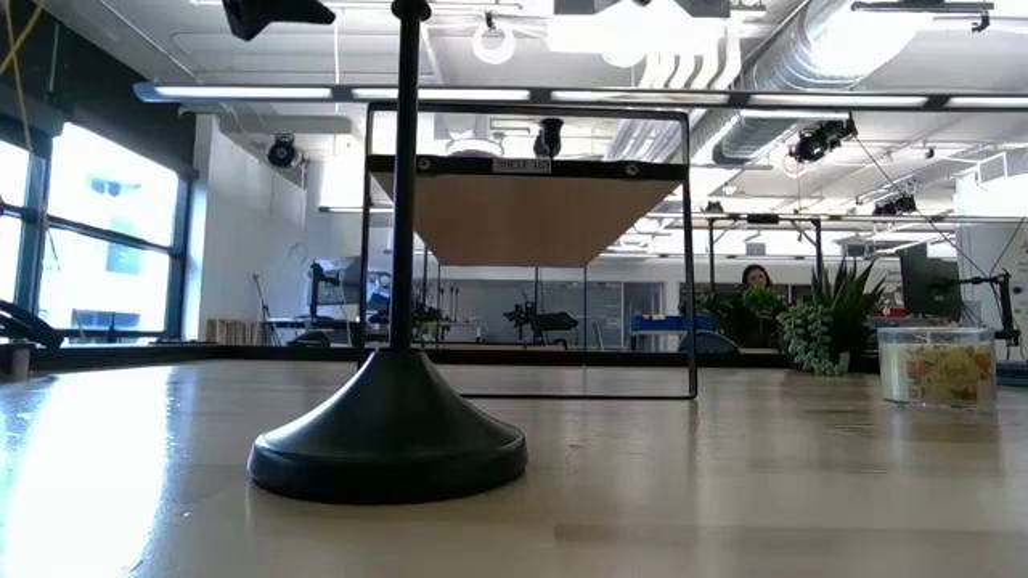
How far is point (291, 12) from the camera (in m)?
0.44
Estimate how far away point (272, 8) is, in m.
0.44
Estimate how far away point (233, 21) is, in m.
0.46
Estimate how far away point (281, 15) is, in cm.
44.5
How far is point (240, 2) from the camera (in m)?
0.45
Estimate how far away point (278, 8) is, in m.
0.44
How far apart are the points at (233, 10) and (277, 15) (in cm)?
4.0
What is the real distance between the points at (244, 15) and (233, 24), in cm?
2.5
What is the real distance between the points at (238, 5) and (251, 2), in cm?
3.0
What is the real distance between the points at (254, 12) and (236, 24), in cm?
3.1
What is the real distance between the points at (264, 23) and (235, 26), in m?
0.03
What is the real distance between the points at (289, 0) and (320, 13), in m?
0.03
